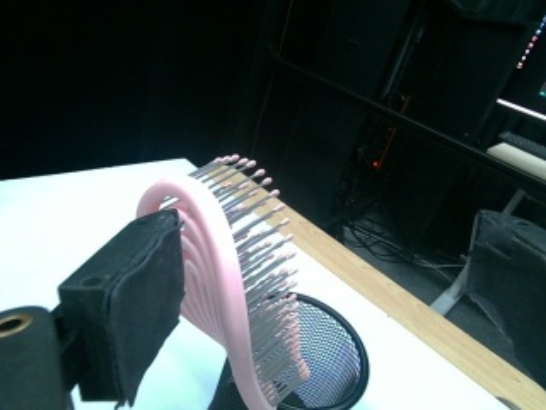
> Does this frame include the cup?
Yes.
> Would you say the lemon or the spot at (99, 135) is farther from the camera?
No lemon in this image.
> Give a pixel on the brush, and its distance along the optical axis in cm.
(214, 257), 10.2cm
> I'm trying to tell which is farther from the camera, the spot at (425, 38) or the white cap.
White cap not visible.
